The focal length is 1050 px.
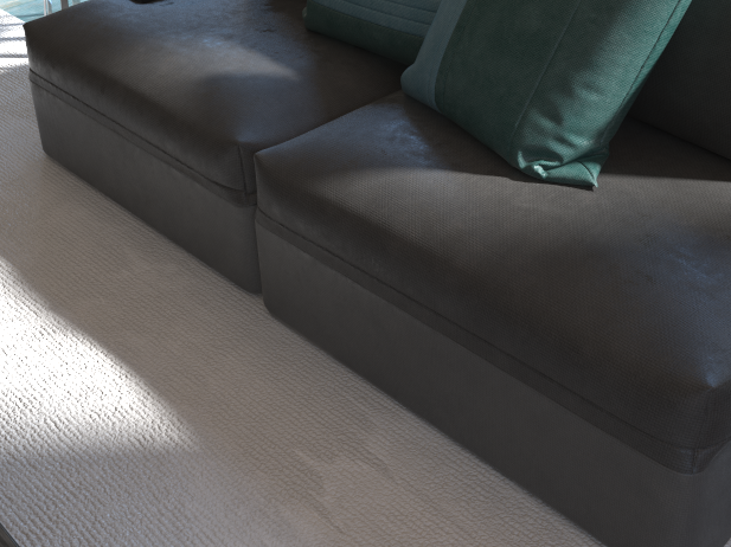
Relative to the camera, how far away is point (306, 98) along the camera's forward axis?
2.15m

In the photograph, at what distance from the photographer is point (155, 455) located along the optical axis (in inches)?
71.2

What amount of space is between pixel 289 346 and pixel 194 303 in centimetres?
27

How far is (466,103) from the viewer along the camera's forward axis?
182cm

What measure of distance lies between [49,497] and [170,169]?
792 mm

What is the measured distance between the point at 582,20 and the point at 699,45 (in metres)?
0.22

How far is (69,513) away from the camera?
171 cm

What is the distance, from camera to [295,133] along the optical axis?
2095 millimetres

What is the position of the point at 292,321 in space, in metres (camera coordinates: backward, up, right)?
(-2.06, -0.09, -0.14)

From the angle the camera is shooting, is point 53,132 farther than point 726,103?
Yes

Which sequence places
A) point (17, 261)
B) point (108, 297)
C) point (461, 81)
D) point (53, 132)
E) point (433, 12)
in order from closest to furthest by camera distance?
point (461, 81), point (433, 12), point (108, 297), point (17, 261), point (53, 132)

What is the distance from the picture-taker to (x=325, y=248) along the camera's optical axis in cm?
186

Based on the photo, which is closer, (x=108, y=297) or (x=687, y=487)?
(x=687, y=487)

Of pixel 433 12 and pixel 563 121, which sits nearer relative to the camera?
pixel 563 121

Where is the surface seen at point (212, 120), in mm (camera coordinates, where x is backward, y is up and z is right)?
(-2121, 304, -303)

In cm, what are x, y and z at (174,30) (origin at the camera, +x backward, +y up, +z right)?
(-244, 55, -43)

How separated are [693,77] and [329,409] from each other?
2.78 ft

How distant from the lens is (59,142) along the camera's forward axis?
8.83 ft

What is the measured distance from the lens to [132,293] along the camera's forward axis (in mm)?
2251

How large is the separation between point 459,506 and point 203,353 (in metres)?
0.64

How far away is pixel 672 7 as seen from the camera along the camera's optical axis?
1.64 meters

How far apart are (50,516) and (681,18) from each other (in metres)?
1.30

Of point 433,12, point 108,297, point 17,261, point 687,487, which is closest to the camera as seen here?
point 687,487
